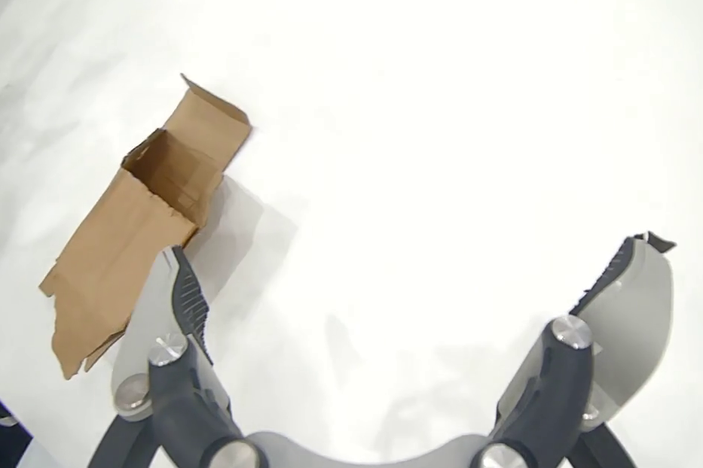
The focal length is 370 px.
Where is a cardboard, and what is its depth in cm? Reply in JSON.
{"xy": [153, 206], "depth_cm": 24.3}
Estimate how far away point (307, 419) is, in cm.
24.5
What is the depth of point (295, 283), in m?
0.271
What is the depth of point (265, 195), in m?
0.293
